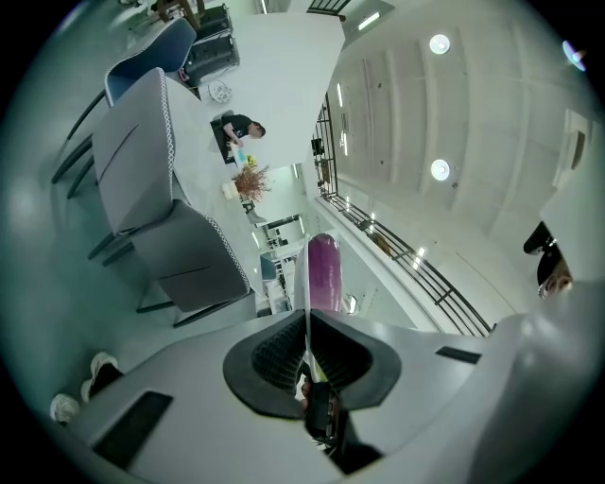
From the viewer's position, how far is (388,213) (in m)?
5.886

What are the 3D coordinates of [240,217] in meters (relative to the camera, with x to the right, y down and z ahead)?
(-0.456, -0.164, 0.963)

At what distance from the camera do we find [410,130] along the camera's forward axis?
3.756m

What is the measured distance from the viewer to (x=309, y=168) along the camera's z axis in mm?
4898

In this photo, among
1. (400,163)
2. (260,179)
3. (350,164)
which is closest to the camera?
(260,179)

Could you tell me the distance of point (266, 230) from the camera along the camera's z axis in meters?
6.828

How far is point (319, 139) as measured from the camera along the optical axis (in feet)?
14.852

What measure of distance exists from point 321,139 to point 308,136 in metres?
1.934

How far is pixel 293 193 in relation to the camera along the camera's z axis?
6.231 metres

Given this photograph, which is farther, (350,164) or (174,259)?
(350,164)

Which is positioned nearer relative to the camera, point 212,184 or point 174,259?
point 174,259

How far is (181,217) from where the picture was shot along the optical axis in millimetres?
326

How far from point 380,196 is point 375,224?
2326 mm

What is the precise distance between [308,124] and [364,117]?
4.479 metres

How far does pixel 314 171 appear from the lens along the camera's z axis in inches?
197.03

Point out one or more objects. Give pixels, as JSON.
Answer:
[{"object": "plate", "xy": [305, 289]}, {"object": "eggplant", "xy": [325, 273]}]

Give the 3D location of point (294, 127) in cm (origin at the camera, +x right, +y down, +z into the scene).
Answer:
(-24.0, -268.7, 285.3)

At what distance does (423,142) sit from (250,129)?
5.599m
